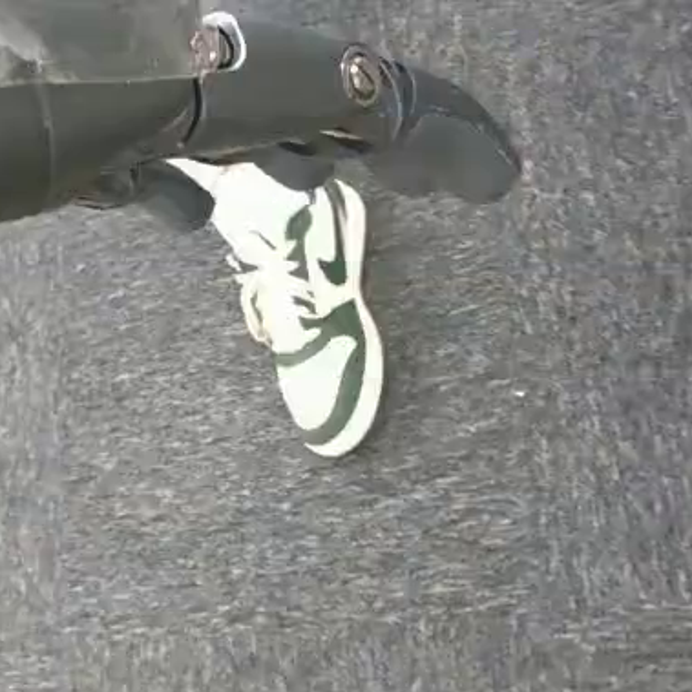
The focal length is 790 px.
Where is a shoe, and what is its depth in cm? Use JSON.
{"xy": [294, 232], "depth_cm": 60.9}
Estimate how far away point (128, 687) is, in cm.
69.0
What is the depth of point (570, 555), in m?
0.53
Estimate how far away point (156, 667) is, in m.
0.68
